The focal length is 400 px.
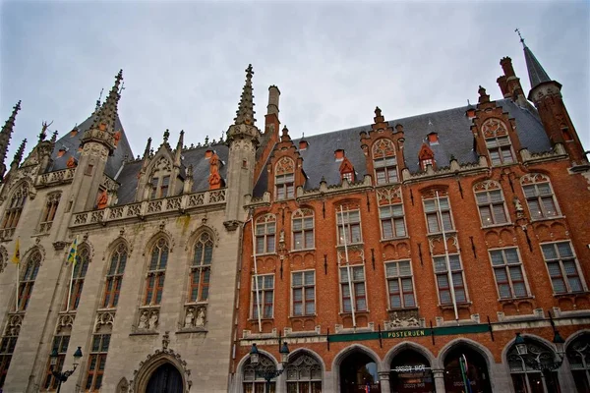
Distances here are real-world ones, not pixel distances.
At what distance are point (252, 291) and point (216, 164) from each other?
892cm

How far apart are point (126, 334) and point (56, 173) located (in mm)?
13847

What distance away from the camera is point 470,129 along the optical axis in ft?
73.4

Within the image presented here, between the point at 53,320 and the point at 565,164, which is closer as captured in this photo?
the point at 565,164

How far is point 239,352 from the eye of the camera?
18719 mm

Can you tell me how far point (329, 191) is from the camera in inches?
827

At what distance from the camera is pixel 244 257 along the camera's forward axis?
21031 mm

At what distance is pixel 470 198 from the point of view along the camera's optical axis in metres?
18.5

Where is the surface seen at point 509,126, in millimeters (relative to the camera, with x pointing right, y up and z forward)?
(10596, 3467, 19750)

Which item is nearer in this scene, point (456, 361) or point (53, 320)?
point (456, 361)

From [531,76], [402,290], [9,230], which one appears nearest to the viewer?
[402,290]

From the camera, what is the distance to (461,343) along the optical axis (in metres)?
15.9

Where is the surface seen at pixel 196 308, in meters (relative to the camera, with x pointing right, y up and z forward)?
(-5.00, -5.70, 20.27)

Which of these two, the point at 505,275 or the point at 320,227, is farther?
the point at 320,227

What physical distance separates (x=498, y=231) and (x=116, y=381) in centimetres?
1919

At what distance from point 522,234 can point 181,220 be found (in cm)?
1725

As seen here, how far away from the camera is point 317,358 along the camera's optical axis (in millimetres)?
17469

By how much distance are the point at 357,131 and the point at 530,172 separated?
37.2ft

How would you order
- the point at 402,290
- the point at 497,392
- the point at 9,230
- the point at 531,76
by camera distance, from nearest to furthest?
the point at 497,392
the point at 402,290
the point at 531,76
the point at 9,230

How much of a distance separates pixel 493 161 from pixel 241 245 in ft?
43.5

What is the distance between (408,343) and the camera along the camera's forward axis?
54.0ft

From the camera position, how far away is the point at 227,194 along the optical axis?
2256cm

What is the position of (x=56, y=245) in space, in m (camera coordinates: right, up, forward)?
(-14.67, -2.99, 24.64)
